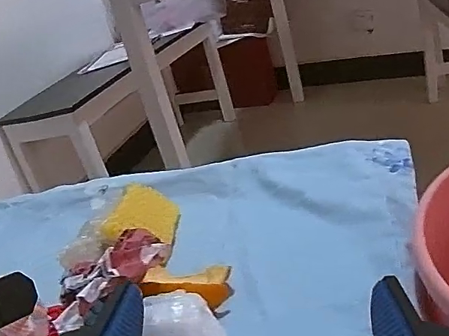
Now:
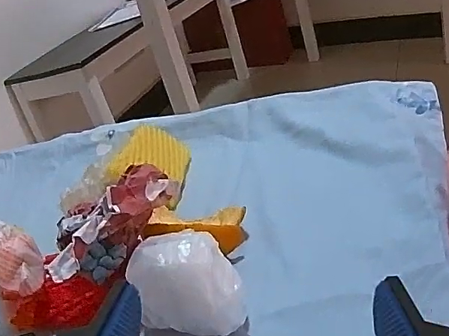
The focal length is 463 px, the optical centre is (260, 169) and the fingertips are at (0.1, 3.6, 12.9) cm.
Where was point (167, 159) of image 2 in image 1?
[157, 216]
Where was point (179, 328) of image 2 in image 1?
out of view
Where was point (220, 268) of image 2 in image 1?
[208, 326]
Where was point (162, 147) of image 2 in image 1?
[153, 205]
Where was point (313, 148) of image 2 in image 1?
[293, 207]
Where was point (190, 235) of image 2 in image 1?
[181, 297]
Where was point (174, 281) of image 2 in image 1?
out of view
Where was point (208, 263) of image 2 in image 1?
[197, 321]
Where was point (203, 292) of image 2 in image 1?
out of view
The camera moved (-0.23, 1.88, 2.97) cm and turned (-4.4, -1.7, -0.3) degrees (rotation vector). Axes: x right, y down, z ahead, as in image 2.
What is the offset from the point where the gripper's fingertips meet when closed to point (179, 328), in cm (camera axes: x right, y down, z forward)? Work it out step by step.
Same point in image 1: out of view, so can't triangulate
Depth ≈ 22.2 cm
Right of the camera ≈ -4.1 cm
Down from the camera ≈ 8.0 cm
Offset = (right, down, depth) − fingertips = (-4.1, 8.0, 22.2) − (0.1, 3.6, 12.9) = (-4.2, 4.4, 9.3) cm
Between the fingers? no
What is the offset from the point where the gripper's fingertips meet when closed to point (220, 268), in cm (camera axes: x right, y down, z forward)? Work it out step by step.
Same point in image 1: (208, 326)
Lens distortion: too large to triangulate
Depth ≈ 21.9 cm
Right of the camera = (x − centre x) × depth / focal length = (220 − 260) × 21.9 / 463 = -1.9 cm
Down from the camera = (y − centre y) × depth / focal length = (268 − 169) × 21.9 / 463 = 4.7 cm
Offset = (right, down, depth) − fingertips = (-1.9, 4.7, 21.9) − (0.1, 3.6, 12.9) = (-2.0, 1.1, 9.0) cm
Between the fingers? no
